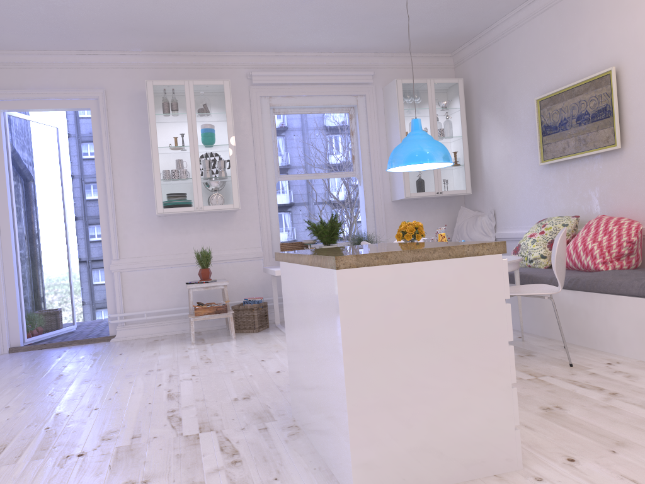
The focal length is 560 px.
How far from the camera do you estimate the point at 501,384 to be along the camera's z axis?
204cm

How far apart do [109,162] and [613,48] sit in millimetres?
4675

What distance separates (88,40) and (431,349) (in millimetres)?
4835

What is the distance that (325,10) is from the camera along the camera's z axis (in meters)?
5.05

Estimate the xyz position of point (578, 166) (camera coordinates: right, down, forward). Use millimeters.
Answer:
(2214, -651, 4829)

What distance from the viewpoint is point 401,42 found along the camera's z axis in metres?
6.09

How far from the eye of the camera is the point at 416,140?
4.52m

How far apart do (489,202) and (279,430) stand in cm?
432

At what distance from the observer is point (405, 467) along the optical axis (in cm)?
194

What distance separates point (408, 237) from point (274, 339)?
1.56m

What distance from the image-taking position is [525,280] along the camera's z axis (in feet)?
14.4

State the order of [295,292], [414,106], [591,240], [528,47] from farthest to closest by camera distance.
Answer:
[414,106] → [528,47] → [591,240] → [295,292]

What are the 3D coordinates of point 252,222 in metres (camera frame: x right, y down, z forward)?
(-0.76, -0.22, 6.08)

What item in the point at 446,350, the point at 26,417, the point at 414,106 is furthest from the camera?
the point at 414,106

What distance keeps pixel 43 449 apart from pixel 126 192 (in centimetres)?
349

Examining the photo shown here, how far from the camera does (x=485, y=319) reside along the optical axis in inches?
79.5

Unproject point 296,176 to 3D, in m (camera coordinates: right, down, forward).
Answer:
(-0.30, -0.75, 6.35)

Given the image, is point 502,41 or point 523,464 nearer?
point 523,464

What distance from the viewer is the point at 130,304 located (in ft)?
18.9

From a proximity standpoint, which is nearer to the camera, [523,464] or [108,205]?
[523,464]

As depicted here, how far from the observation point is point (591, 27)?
4553 millimetres

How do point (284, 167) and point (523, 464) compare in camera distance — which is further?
point (284, 167)

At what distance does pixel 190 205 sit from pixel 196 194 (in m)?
0.12
